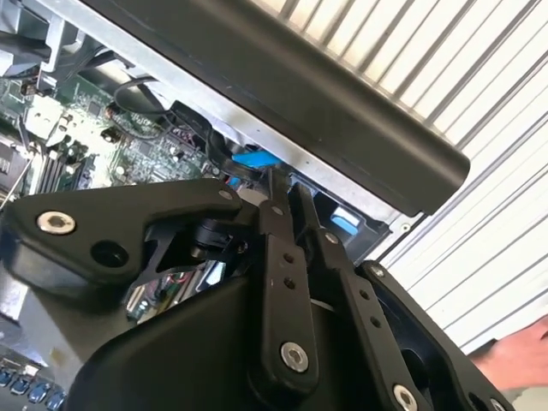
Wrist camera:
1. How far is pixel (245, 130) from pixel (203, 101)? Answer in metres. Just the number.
0.024
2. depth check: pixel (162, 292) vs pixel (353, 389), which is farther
pixel (162, 292)
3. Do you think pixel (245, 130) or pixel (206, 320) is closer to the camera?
pixel (206, 320)
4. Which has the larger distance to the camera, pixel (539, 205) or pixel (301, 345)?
pixel (539, 205)
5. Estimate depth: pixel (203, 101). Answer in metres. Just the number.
0.159
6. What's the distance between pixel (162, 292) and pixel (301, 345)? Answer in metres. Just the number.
0.325
